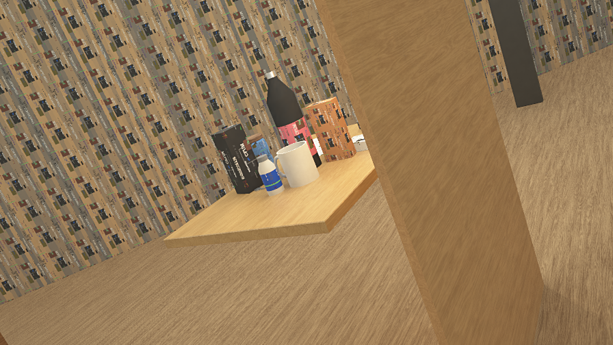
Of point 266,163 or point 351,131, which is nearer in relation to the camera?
point 266,163

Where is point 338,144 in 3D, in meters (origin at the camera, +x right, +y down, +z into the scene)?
(0.093, -0.083, 1.387)

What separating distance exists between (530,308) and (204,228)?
3.470 ft

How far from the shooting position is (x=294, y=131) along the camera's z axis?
138.4 cm

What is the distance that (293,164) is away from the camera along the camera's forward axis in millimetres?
1286

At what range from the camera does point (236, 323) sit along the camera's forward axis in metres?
2.288

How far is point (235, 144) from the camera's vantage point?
1.415 metres

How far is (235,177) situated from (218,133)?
145mm

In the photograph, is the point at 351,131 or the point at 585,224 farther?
the point at 585,224

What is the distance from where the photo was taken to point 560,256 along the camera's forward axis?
5.996ft

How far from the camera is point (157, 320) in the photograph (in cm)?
264.7

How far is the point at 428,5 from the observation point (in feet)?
3.888

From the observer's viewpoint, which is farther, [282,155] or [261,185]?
[261,185]

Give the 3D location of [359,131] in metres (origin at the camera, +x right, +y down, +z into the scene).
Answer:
(0.186, -0.143, 1.659)

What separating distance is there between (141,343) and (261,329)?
2.455 feet

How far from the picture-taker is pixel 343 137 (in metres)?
1.367

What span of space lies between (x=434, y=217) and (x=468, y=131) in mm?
387
